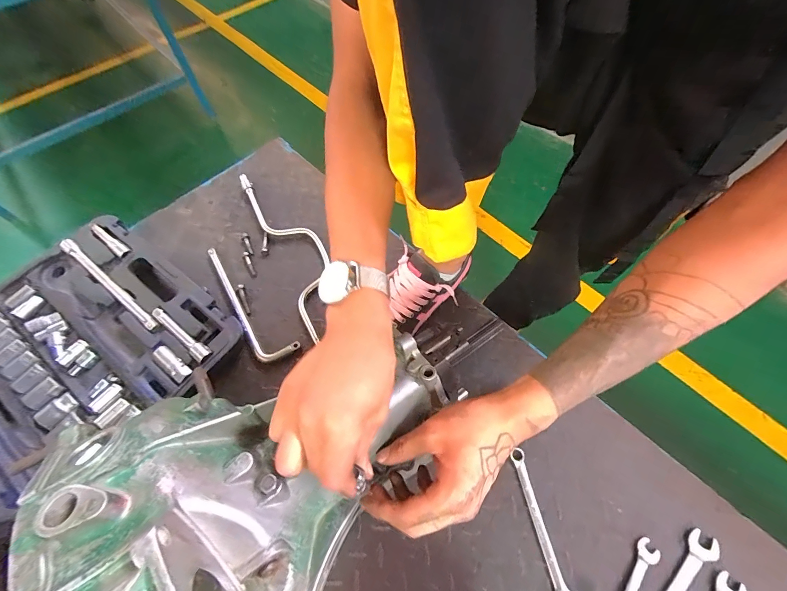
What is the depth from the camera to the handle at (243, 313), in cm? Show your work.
Edges: (207, 252), (296, 351)
Real size across the view ~ 21.7 cm
Apparent size = sqrt((296 - 207)**2 + (351 - 252)**2) = 133 px
Focal length ~ 340 px
Depth = focal length * real size / apparent size = 340 * 21.7 / 133 = 55.5 cm
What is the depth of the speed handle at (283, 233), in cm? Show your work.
Edges: (241, 173), (318, 340)
Real size across the view ~ 32.8 cm
Apparent size = sqrt((318 - 241)**2 + (340 - 173)**2) = 184 px
Depth = focal length * real size / apparent size = 340 * 32.8 / 184 = 60.6 cm
